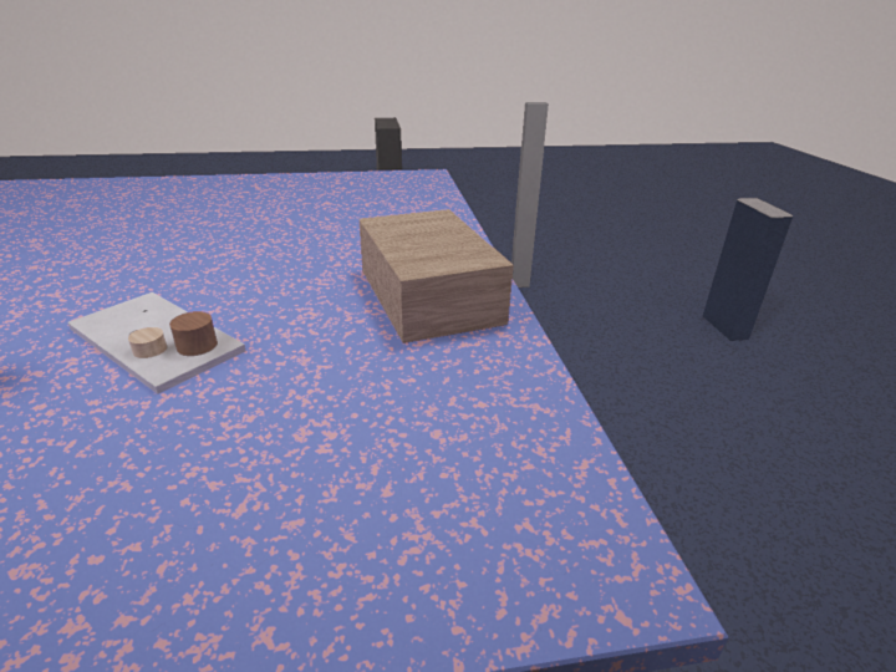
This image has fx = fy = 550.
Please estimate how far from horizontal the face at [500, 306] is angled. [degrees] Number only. 90
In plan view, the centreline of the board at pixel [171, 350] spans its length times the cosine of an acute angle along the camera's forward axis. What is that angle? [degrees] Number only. 53
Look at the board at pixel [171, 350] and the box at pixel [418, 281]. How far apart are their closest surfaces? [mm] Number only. 172
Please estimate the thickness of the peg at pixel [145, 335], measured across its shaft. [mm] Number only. 34
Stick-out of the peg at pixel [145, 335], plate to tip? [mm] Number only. 19
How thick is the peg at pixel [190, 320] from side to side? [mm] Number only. 43
